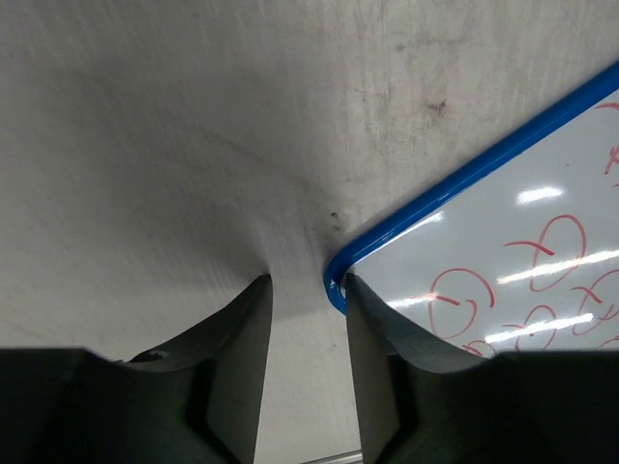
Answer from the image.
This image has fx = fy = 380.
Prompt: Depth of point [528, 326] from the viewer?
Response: 19.9cm

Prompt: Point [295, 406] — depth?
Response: 21.7cm

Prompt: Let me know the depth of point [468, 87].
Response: 10.8cm

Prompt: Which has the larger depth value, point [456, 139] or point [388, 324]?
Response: Point [456, 139]

